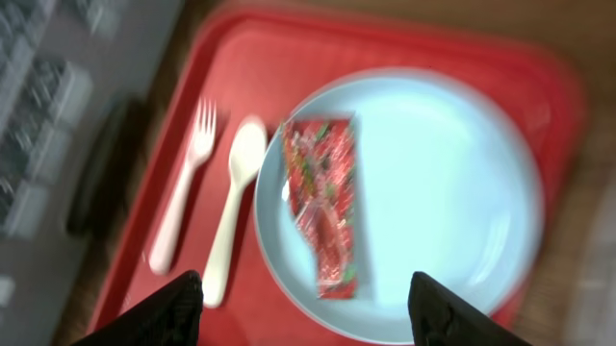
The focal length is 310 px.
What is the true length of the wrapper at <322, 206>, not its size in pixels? approximately 14.2 cm
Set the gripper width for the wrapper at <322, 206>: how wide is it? approximately 4.7 cm
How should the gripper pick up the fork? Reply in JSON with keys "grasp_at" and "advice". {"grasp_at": "middle of the handle", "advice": "Close the fingers across the narrow width of the handle, grip gently and avoid bumping the spoon next to it."}
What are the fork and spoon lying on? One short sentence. They're lying on a red tray.
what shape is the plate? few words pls Round, looks oval from this angle
